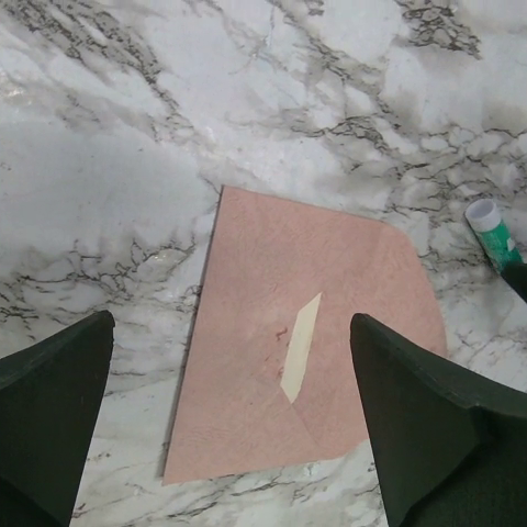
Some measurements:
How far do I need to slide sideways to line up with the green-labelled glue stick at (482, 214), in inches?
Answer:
6.5 right
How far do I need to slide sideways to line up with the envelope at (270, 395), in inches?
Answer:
0.7 right
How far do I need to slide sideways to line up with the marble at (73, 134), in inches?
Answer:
2.6 left
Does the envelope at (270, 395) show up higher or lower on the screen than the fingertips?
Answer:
lower
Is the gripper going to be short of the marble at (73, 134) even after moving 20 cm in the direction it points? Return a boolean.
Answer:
false
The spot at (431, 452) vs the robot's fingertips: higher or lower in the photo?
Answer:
lower
